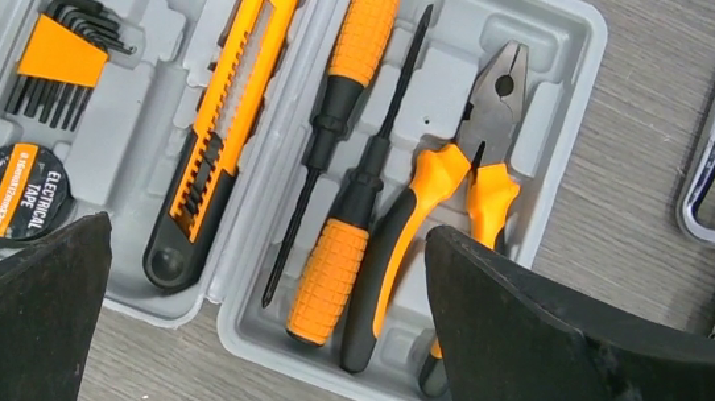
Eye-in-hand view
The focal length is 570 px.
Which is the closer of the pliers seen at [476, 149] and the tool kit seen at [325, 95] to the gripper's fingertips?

tool kit

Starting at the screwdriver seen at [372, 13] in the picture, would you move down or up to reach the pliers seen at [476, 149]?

down

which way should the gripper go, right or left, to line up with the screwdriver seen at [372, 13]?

right

